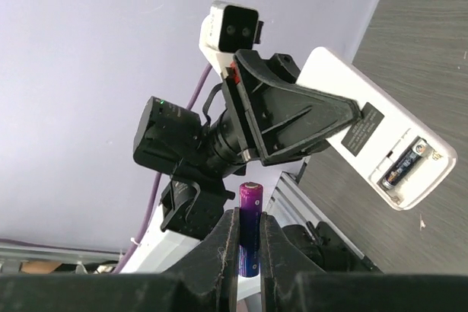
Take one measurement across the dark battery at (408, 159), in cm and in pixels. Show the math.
Real size ≈ 4.1 cm
Edges: (384, 188), (425, 140)
Size in the image = √((425 - 384)² + (188 - 140)²) = 63 px
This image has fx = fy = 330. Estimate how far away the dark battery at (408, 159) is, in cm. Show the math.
Distance = focal length · real size / size in the image = 330 · 4.1 / 63 = 21.5 cm
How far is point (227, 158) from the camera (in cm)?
34.1
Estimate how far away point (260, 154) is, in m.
0.276
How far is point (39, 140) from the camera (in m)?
0.617
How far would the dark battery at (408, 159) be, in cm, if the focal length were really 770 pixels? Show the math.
Distance = focal length · real size / size in the image = 770 · 4.1 / 63 = 50.1 cm
